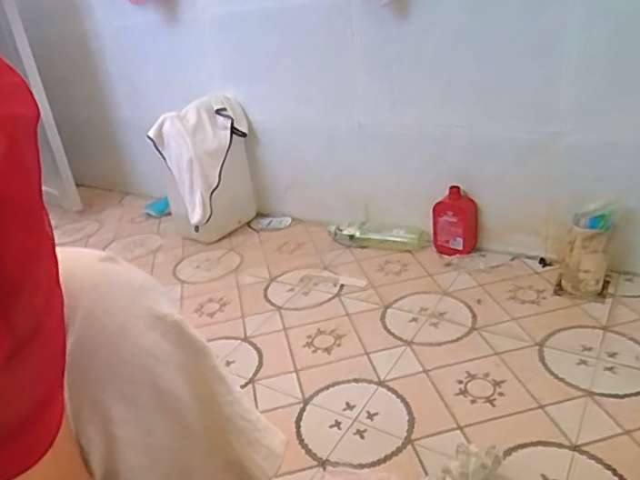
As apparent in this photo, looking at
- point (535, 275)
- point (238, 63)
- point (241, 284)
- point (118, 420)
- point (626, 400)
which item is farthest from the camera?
point (238, 63)

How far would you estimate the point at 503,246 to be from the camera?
1.16 m

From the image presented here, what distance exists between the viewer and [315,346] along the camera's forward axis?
38.23 inches

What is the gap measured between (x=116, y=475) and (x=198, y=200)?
40.75 inches

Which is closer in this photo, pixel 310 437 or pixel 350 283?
pixel 310 437

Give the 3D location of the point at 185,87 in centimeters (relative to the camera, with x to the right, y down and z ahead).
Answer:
(-38.2, -43.1, 148.8)

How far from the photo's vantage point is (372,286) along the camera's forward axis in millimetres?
1122

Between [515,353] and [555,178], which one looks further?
[555,178]

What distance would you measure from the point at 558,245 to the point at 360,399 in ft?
1.80

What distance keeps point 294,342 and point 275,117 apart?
752mm

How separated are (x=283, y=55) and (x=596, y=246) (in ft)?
2.85

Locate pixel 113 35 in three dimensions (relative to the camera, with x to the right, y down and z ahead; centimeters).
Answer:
(-57.2, -56.5, 145.5)

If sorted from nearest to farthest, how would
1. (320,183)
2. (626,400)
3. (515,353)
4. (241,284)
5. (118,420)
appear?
(118,420)
(626,400)
(515,353)
(241,284)
(320,183)

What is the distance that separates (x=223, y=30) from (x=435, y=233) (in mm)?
762

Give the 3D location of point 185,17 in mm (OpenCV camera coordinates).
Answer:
(-348, -576, 1364)

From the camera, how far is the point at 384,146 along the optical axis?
1.48 metres

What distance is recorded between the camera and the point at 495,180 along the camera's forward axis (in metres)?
1.29

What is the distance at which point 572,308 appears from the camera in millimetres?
978

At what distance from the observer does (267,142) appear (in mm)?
1551

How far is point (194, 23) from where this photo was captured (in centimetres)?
137.1

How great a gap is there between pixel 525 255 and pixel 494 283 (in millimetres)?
128

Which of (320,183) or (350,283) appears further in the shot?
(320,183)

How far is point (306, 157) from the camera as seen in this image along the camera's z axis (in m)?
1.56
